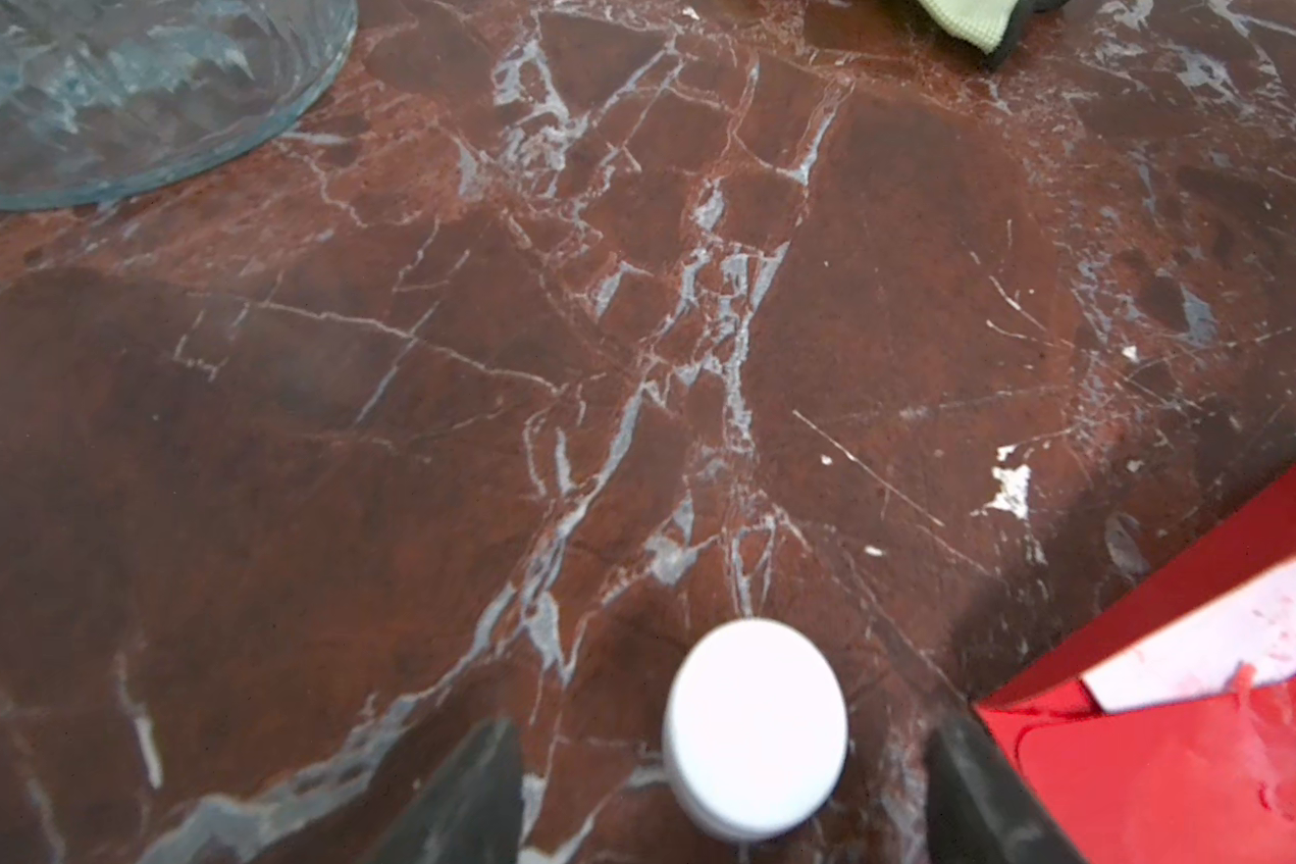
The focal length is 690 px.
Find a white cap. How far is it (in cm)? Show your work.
Position in the image: (757, 742)
Endpoints: (661, 754), (846, 705)
Size in pixels = sqrt((846 - 661)^2 + (754 - 705)^2) = 191 px
Physical size ≈ 2.5 cm
Depth = focal length * physical size / size in pixels = 690 * 2.5 / 191 = 9.0 cm
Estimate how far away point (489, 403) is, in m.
0.134
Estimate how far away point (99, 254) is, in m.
0.142
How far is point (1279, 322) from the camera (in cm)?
17.4
